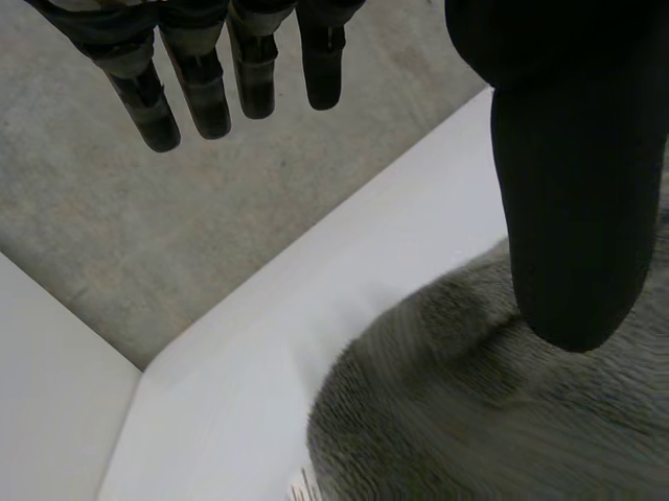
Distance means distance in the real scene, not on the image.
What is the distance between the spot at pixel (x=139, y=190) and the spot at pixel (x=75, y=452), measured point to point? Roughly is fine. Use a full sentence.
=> The segment joining the spot at pixel (x=139, y=190) and the spot at pixel (x=75, y=452) has a length of 32 cm.
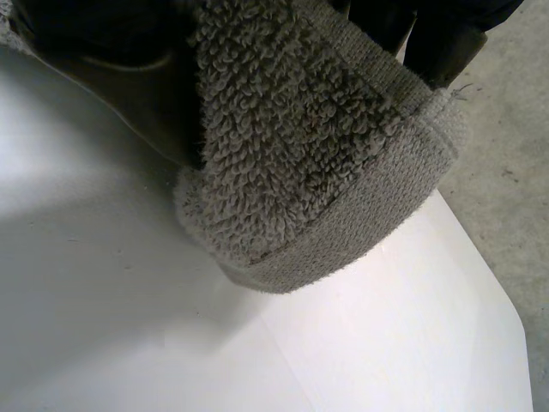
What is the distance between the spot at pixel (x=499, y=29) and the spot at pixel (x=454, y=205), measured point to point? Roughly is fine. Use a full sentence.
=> The segment joining the spot at pixel (x=499, y=29) and the spot at pixel (x=454, y=205) has a length of 29 cm.
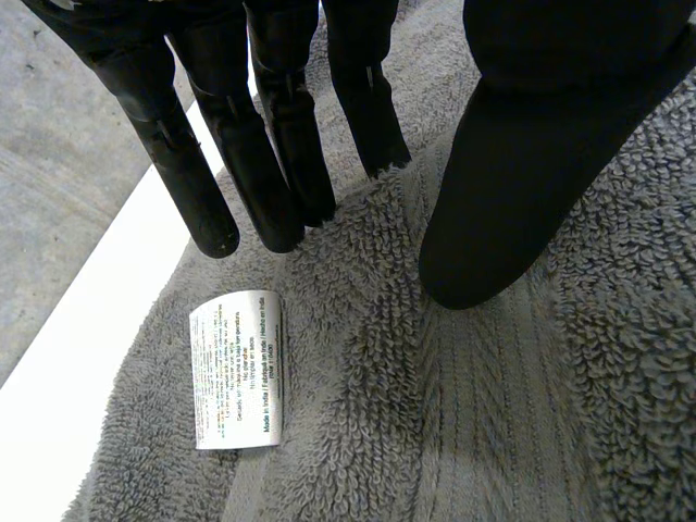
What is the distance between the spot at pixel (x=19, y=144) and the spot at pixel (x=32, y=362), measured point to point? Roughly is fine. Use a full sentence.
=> The segment joining the spot at pixel (x=19, y=144) and the spot at pixel (x=32, y=362) has a length of 23 cm.
